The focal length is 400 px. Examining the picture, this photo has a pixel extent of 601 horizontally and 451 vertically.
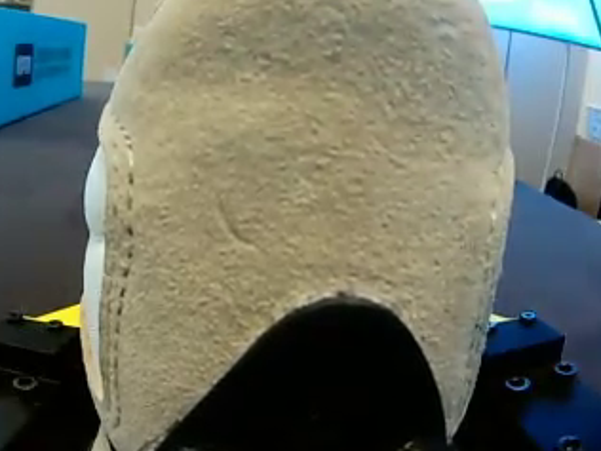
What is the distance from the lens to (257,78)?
5.7 cm

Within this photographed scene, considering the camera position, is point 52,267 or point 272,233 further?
point 52,267

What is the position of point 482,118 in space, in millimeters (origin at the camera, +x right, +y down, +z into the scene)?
(32, -17, 64)

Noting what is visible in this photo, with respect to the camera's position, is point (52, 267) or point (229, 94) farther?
point (52, 267)

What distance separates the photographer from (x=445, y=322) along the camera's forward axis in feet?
0.217

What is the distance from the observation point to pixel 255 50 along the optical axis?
0.056 meters

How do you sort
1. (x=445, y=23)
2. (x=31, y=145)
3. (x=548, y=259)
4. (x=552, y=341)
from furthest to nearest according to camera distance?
(x=31, y=145) → (x=548, y=259) → (x=552, y=341) → (x=445, y=23)

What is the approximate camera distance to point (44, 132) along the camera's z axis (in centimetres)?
37.9

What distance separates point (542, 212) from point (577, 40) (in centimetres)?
165.9

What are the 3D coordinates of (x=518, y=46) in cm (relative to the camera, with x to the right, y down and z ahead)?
(138.8, -103.4, 206.2)

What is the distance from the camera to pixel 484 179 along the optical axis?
66 millimetres

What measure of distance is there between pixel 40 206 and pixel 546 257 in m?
0.348

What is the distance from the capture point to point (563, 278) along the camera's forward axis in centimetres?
22.5

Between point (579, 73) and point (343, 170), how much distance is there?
3.127 metres

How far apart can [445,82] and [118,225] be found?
0.058 metres

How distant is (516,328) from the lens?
3.86 inches

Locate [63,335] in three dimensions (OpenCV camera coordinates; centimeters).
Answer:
(-5.6, 3.0, 8.4)

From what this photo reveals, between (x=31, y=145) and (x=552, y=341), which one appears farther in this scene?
(x=31, y=145)

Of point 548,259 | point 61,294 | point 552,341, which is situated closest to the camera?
point 552,341

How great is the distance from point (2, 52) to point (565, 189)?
275.6 centimetres

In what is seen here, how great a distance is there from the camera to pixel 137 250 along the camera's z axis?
6.1 cm

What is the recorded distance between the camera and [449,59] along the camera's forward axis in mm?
59
